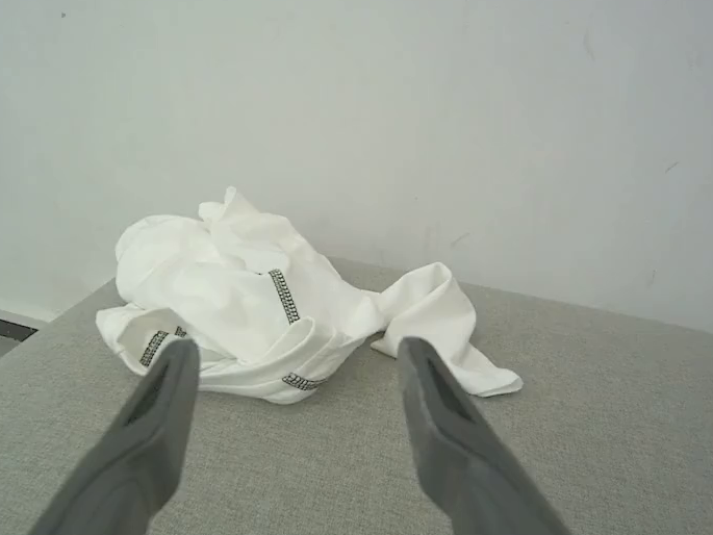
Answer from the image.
> Is point (x=447, y=291) less than 7 inches from the camera? True or false?
False
> Is point (x=398, y=520) less than 16 inches from the camera? True or false?
True
> Is point (x=224, y=294) less than 32 inches from the camera? True or false?
True
> Is point (x=432, y=10) less than 30 inches from the camera? True or false?
True
> Is point (x=299, y=11) less than 39 inches from the camera? True or false?
True
> Is point (x=365, y=167) less than 10 inches from the camera? True or false?
False
> Are the camera and point (x=316, y=17) separated by more than 40 inches? True or false?
False
